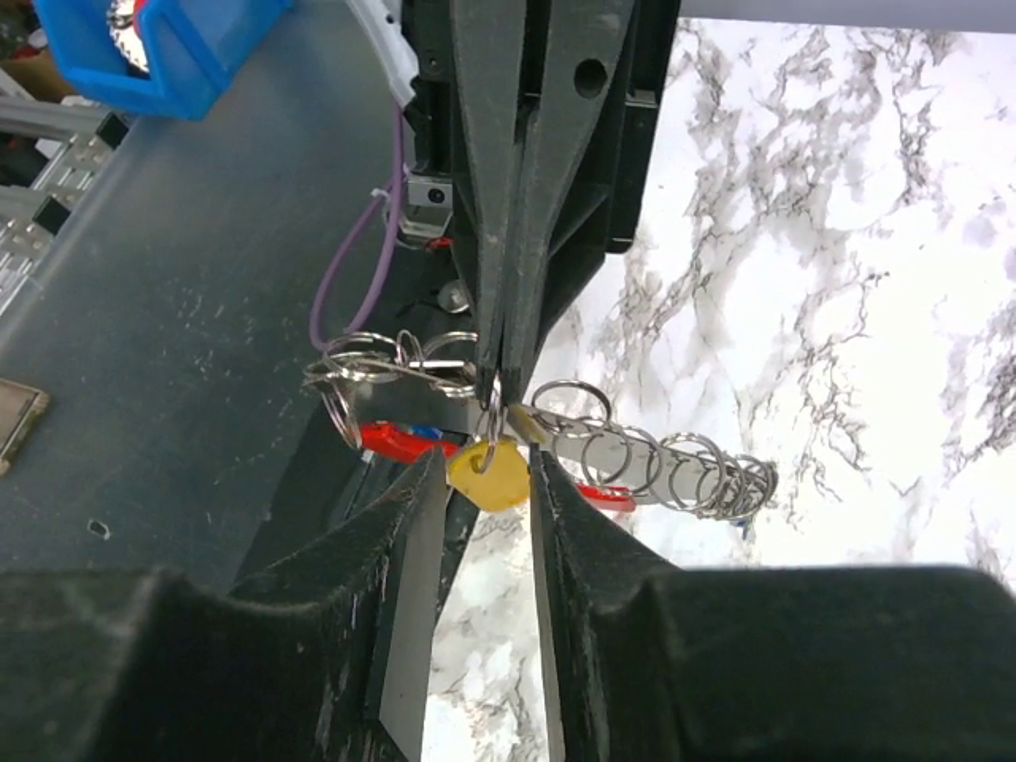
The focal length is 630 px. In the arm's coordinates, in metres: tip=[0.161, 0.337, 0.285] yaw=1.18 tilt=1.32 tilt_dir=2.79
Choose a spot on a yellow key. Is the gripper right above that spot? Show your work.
Yellow key: at (496, 491)
Spot straight below the gripper: (505, 491)
Error right in the picture ≈ -0.003 m
Error up in the picture ≈ 0.001 m
Picture right, in the arm's axes = (cos(yaw), sin(yaw)) = (cos(1.18), sin(1.18)) = (0.381, 0.925)
Picture up, in the arm's axes = (-sin(yaw), cos(yaw)) = (-0.925, 0.381)
Move = error right * picture right + error up * picture up = -0.003 * (0.381, 0.925) + 0.001 * (-0.925, 0.381) = (-0.002, -0.002) m
New position = tip + move = (0.161, 0.337) + (-0.002, -0.002) = (0.159, 0.335) m
Distance to move = sqrt((-0.002)^2 + (-0.002)^2) = 0.003 m
Lined up (within 0.02 m)? 0.003 < 0.02, so yes
